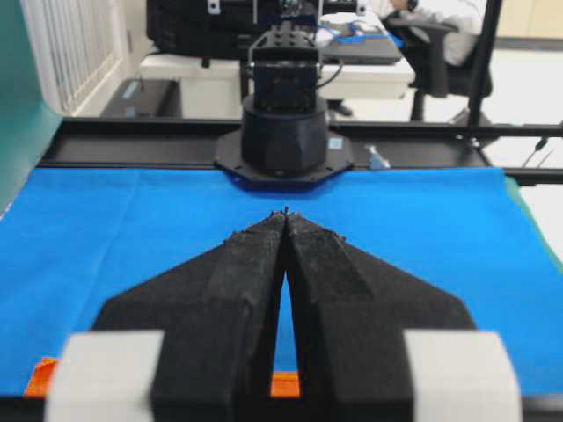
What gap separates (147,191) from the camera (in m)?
0.788

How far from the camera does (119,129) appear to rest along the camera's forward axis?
953 millimetres

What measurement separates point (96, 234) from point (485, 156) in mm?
591

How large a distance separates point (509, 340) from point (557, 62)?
3.932 metres

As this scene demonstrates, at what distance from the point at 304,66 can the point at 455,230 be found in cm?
28.9

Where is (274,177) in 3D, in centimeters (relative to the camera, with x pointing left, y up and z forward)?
(-0.5, 4.3, 78.9)

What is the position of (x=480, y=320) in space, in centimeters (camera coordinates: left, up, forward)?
(-20.8, -11.3, 55.5)

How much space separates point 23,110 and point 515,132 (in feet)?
2.568

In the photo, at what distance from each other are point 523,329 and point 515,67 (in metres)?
3.652

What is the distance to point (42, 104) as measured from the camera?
0.876 metres

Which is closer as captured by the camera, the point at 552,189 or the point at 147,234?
the point at 147,234

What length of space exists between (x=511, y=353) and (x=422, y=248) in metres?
0.177

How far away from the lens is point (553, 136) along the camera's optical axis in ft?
3.040

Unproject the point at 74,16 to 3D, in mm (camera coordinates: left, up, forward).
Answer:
(431, 418, 1217)

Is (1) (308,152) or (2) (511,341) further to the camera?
(1) (308,152)

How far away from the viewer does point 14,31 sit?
78.8 centimetres

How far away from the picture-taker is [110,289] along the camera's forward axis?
1.967 feet

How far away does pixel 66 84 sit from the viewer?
1.177 metres

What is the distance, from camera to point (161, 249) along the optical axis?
2.176ft

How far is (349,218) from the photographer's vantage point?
72.4cm

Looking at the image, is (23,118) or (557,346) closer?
(557,346)

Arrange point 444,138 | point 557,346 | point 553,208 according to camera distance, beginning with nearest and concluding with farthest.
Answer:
point 557,346
point 553,208
point 444,138

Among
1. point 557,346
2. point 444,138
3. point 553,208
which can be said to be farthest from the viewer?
point 444,138
